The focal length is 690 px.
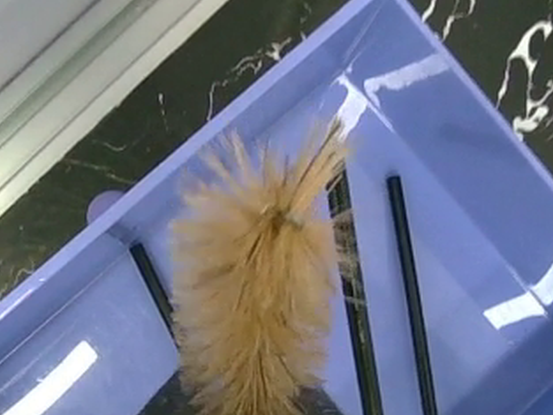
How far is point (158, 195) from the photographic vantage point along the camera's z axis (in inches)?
8.57

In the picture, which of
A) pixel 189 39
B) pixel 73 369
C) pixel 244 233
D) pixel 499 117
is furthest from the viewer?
pixel 189 39

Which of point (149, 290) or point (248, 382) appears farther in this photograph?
point (149, 290)

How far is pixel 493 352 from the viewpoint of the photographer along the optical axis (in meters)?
0.283

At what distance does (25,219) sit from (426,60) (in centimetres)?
16.0

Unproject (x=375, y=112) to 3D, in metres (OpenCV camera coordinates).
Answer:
(0.040, -0.038, 0.287)

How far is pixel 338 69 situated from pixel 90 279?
127mm

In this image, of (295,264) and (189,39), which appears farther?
(189,39)

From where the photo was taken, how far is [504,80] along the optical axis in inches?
11.89

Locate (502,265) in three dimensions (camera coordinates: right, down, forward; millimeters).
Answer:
(94, 25, 287)

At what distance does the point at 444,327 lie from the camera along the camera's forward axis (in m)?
0.282

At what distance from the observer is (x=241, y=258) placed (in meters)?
0.101

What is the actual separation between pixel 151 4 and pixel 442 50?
0.140m

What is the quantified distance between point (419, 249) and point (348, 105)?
0.214 ft

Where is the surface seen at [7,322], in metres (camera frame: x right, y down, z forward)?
(-0.081, 0.035, 0.204)

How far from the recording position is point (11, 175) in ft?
0.921

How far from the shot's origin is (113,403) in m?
0.262

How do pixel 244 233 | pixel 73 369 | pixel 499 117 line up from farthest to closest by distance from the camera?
pixel 73 369, pixel 499 117, pixel 244 233

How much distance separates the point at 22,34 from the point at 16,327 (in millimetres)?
122

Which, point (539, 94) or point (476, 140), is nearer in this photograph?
point (476, 140)

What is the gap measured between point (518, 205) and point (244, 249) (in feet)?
0.560

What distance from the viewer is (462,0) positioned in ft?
0.996

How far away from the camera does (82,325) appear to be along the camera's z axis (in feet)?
0.865
